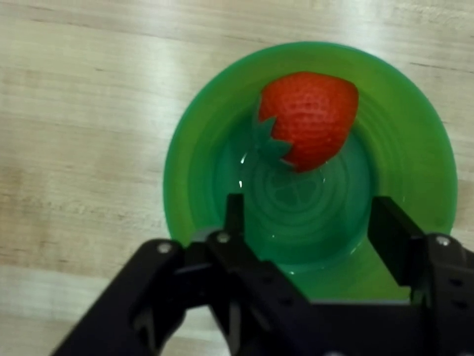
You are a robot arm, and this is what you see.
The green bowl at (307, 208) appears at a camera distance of 19.3 centimetres.
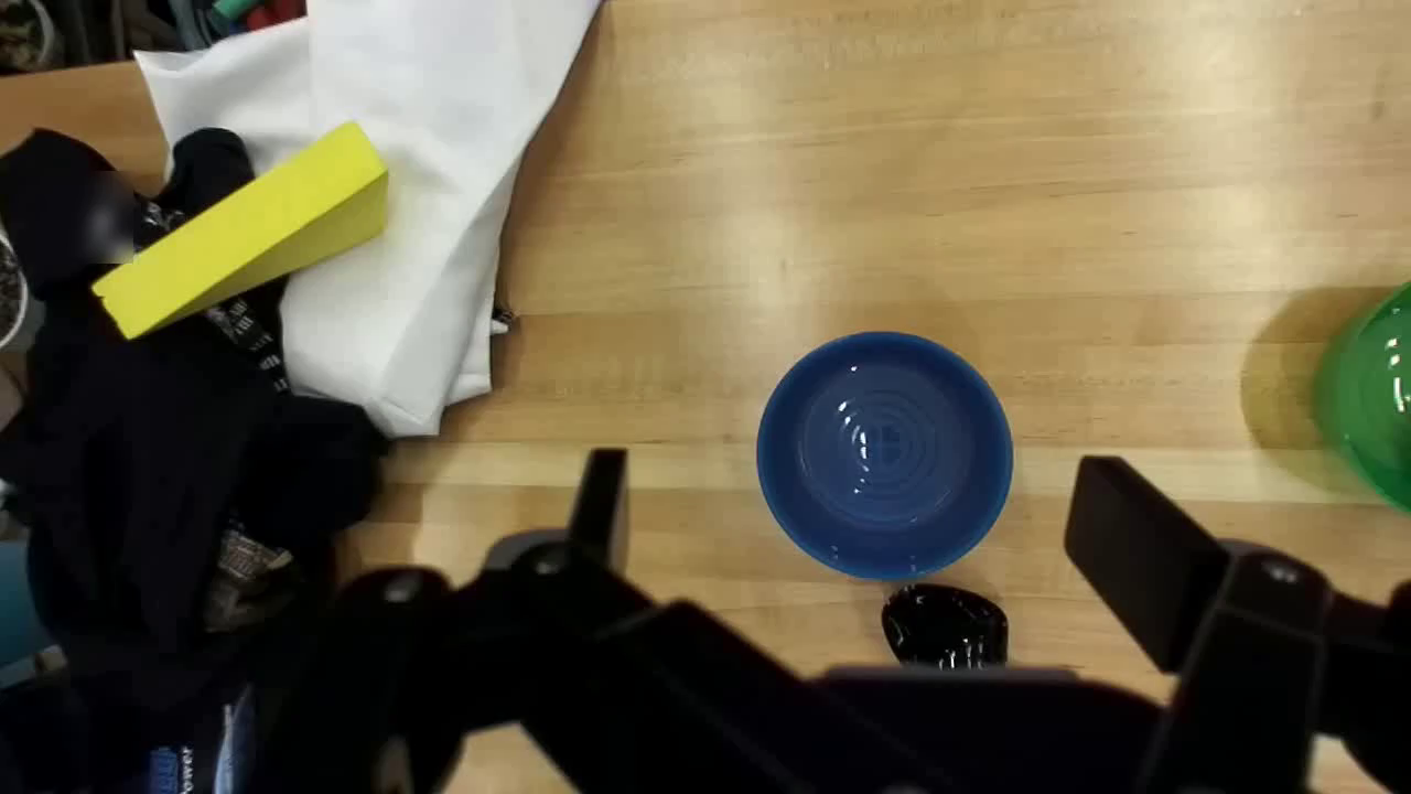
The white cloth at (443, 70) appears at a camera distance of 47.3 centimetres.
